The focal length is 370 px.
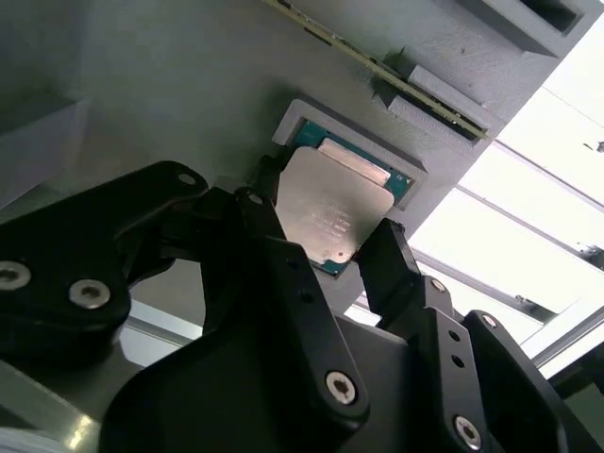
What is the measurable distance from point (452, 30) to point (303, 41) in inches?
1.96

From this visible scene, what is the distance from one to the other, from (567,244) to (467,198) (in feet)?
0.193

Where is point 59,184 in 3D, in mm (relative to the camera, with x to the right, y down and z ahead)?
(-104, -17, 159)

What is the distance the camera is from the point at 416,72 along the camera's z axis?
0.109m

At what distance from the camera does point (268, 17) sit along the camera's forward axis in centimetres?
12.4

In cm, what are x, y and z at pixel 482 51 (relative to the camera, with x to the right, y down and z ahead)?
(6.2, -5.9, 12.6)

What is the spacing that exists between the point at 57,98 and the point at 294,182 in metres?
0.093

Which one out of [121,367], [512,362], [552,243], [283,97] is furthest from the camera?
[552,243]

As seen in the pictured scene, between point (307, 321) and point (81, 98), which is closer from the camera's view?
point (307, 321)

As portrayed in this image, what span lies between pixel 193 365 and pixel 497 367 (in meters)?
0.078

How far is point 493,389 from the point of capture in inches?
3.72

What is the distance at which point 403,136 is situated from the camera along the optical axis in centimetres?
14.2

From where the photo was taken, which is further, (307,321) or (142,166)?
(142,166)

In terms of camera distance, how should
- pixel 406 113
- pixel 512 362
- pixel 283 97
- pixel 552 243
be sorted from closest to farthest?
1. pixel 512 362
2. pixel 406 113
3. pixel 283 97
4. pixel 552 243

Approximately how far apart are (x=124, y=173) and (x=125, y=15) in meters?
0.060

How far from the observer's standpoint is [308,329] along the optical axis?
6.9 centimetres

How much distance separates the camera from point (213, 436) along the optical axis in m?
0.054

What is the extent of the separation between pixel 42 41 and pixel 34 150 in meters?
0.040

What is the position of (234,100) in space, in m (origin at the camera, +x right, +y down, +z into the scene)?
(-0.025, -0.046, 0.139)

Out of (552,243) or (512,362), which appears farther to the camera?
(552,243)

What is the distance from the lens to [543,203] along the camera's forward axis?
0.164m

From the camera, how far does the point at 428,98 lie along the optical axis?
0.114 m

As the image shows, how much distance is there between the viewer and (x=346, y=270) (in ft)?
0.527
